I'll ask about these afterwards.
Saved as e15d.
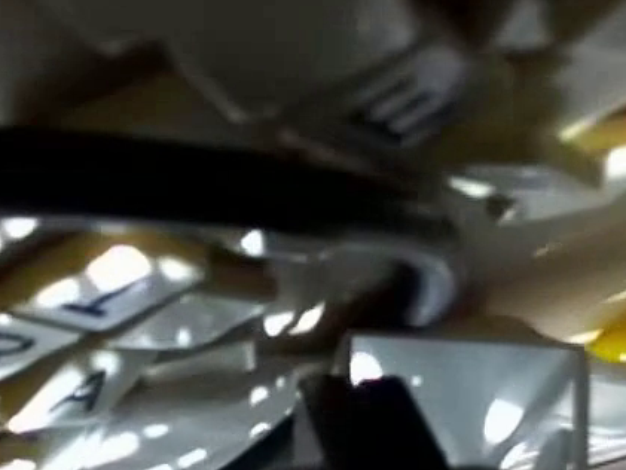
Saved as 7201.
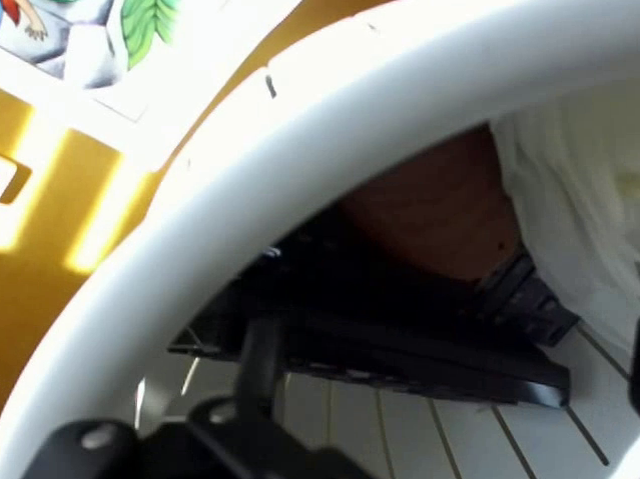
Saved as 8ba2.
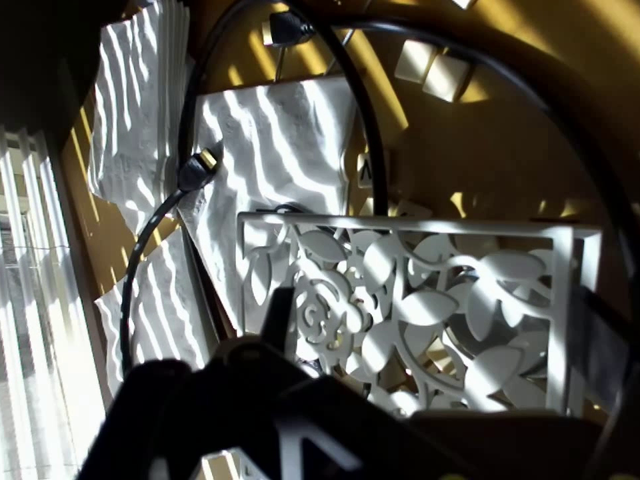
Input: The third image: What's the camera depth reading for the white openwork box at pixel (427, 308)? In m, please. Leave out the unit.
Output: 0.176
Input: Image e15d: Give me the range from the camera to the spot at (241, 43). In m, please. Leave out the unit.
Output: 0.090
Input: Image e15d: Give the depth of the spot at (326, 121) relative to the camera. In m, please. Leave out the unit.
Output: 0.106
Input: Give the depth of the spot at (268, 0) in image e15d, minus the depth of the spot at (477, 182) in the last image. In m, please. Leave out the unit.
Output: -0.138
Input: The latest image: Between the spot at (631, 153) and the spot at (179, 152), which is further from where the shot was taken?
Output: spot at (179, 152)
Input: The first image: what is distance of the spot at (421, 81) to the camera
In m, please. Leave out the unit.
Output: 0.105
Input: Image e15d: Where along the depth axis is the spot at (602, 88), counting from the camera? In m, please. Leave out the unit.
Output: 0.120
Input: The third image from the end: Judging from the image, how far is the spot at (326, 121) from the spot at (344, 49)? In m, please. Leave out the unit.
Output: 0.011
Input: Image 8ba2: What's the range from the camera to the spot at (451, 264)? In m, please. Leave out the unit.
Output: 0.173
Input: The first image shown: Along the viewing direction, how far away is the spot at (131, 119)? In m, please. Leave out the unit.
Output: 0.096
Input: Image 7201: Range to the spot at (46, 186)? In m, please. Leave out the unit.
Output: 0.259
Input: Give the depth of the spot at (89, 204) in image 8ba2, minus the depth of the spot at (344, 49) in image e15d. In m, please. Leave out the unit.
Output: 0.434
